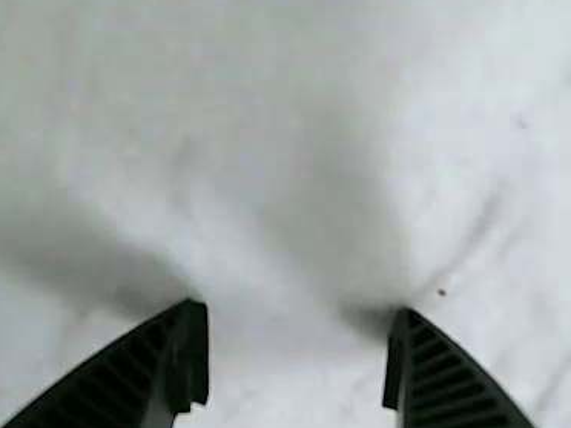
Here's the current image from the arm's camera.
Prompt: What depth does the camera see point (203, 34) at?
Response: 9.4 centimeters

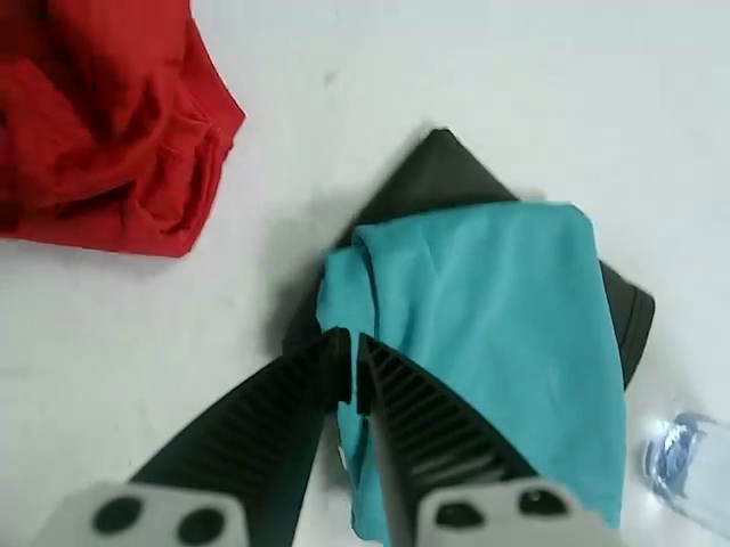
Prompt: What depth does the camera see point (695, 393) at?
Response: 33.0 centimeters

